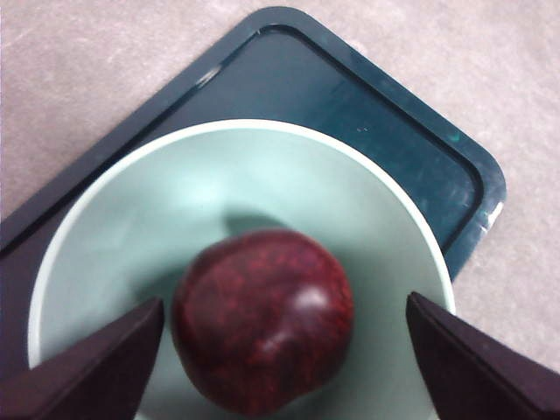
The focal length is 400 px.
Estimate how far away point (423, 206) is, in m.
0.20
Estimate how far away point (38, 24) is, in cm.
20.6
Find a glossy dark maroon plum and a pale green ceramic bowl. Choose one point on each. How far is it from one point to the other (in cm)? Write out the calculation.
Glossy dark maroon plum: pixel (262, 331), depth: about 10.8 cm
Pale green ceramic bowl: pixel (106, 227), depth: about 12.6 cm
Difference in the image plane: about 5.8 cm
Depth difference = 12.6 - 10.8 = 1.8 cm
Total distance = sqrt(difference in the image plane^2 + depth difference^2) = sqrt(5.8^2 + 1.8^2) = 6.1 cm
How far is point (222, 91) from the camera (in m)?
0.20
